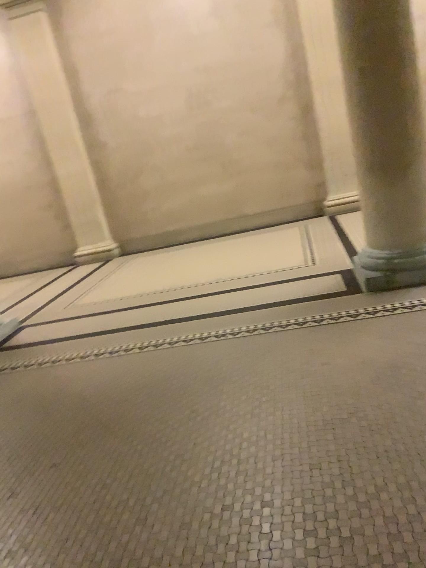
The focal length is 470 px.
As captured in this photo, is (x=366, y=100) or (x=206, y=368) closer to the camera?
(x=206, y=368)

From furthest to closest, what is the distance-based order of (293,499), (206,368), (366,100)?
(366,100) → (206,368) → (293,499)

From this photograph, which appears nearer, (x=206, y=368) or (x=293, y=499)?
(x=293, y=499)

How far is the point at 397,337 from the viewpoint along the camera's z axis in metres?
2.91

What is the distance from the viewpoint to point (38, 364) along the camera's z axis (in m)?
3.95

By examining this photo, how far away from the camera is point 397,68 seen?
3.44 metres

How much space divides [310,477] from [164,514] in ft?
1.98

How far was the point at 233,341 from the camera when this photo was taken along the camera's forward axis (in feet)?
11.3

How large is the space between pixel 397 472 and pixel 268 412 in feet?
2.45

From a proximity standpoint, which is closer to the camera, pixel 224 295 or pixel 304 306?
pixel 304 306

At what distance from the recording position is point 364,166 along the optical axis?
3682 millimetres

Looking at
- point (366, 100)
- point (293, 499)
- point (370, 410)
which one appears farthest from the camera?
point (366, 100)

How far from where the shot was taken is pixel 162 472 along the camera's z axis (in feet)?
7.04

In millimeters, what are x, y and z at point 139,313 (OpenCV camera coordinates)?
(-705, 343, 4621)

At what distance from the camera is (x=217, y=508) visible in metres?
1.85

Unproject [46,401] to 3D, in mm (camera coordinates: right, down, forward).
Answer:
(-1115, 835, 3189)

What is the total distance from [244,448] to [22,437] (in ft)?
4.62

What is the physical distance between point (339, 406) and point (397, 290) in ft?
5.23

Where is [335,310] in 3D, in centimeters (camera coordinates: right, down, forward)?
(93, 25, 356)

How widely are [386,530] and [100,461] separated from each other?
4.49 ft

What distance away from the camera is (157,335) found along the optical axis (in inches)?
156

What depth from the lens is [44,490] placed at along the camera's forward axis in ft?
7.28

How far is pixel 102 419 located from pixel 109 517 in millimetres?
855
